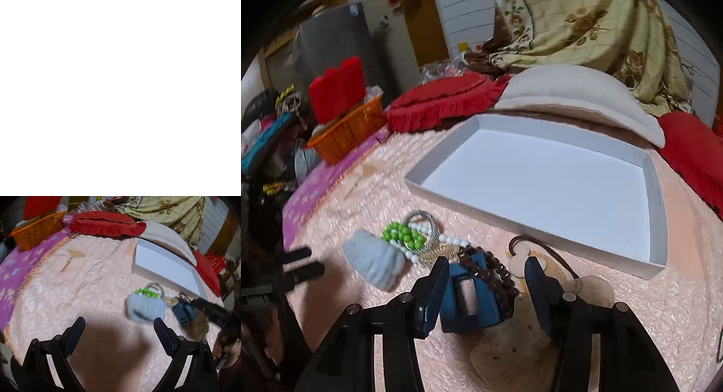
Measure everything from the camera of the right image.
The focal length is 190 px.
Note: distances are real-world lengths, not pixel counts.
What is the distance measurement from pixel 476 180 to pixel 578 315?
0.22m

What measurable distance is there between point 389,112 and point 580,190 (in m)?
0.55

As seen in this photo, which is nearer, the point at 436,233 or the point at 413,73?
the point at 436,233

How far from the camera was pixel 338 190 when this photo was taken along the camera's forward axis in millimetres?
332

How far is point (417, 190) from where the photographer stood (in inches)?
9.40

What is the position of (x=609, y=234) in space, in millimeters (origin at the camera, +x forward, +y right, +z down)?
(171, 139, 22)

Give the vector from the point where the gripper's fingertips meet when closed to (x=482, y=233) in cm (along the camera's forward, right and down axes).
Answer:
(7.3, -0.2, -1.5)

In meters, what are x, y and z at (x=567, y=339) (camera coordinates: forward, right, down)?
(0.050, 0.030, 0.045)

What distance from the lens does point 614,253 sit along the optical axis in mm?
130

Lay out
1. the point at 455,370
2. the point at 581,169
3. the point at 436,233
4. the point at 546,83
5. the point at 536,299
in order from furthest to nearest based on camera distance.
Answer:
the point at 546,83
the point at 581,169
the point at 436,233
the point at 455,370
the point at 536,299

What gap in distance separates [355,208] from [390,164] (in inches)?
4.62

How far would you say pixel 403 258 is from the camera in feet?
0.59

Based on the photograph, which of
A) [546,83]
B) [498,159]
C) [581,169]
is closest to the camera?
[581,169]

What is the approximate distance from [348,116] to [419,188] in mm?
468

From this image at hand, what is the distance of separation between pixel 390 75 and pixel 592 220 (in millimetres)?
1908

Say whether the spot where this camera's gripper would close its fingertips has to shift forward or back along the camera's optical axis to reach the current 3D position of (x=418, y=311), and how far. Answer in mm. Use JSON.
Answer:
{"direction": "back", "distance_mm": 59}

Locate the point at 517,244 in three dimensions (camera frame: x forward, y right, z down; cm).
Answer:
(18.2, 3.3, 3.0)

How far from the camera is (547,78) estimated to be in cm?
30.9

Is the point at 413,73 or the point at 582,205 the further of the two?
the point at 413,73

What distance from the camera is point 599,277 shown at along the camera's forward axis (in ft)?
0.48

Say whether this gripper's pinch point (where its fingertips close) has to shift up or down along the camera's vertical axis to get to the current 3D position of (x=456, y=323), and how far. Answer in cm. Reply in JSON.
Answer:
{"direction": "down", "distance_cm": 4.8}

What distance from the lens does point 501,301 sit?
0.13 m

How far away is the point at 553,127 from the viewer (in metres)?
0.28

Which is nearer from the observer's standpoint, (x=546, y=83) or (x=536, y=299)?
(x=536, y=299)

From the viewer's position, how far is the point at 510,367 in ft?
0.31

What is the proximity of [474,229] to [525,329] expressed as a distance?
4.93 inches

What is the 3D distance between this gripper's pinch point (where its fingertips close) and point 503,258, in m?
0.06
